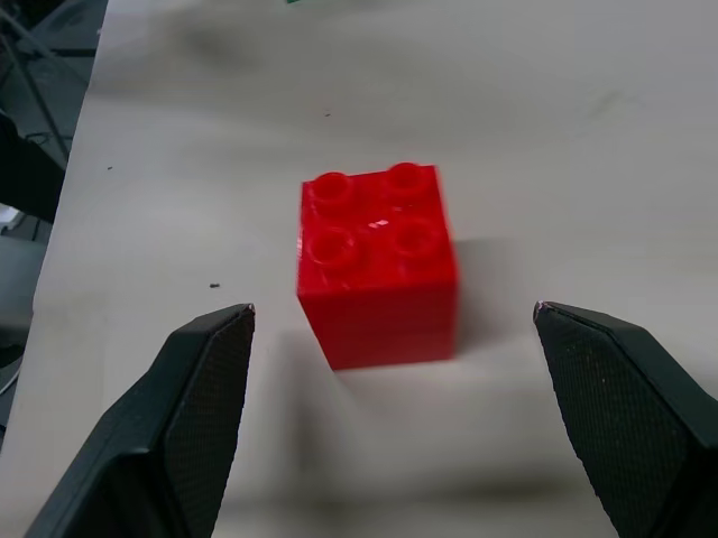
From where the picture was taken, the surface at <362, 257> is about 9.1 cm away.
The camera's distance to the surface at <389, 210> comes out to 9.7 cm.
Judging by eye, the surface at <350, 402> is 10.9 cm from the camera.
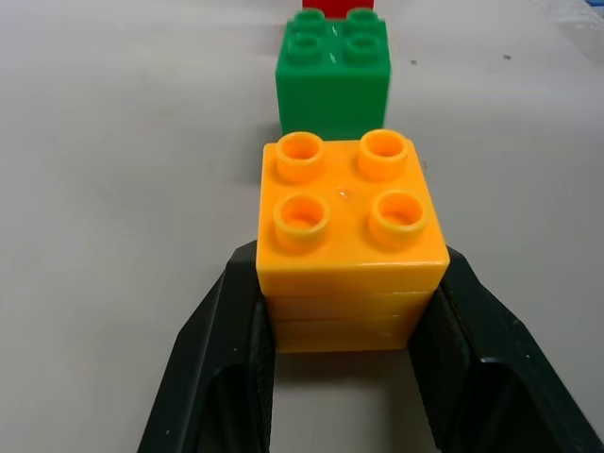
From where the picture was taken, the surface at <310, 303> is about 7.1 cm away.
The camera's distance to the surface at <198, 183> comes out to 13.7 cm.
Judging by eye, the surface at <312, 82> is 10.6 cm from the camera.
